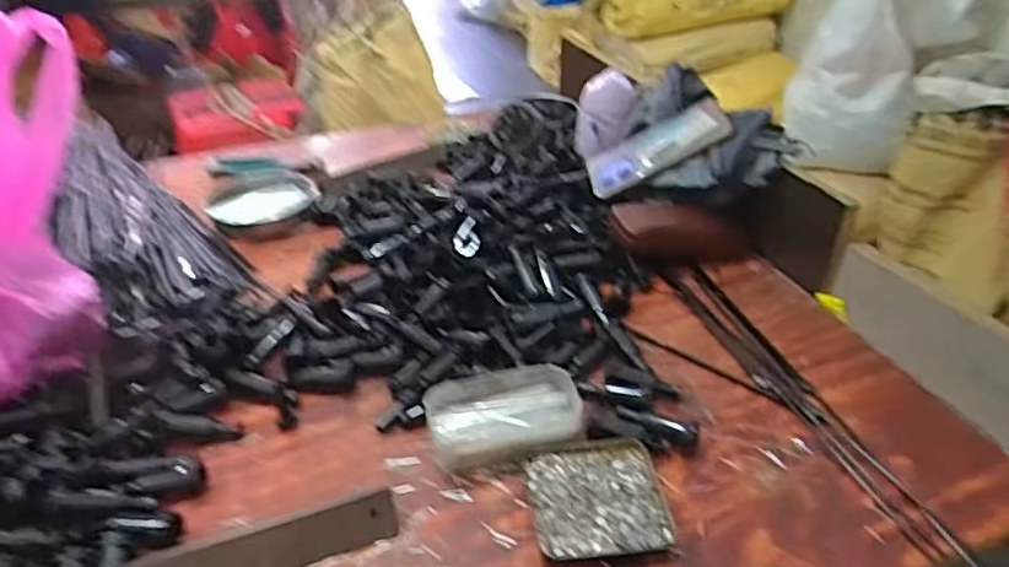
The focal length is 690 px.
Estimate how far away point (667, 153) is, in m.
0.790
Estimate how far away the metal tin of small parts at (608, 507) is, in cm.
51.2
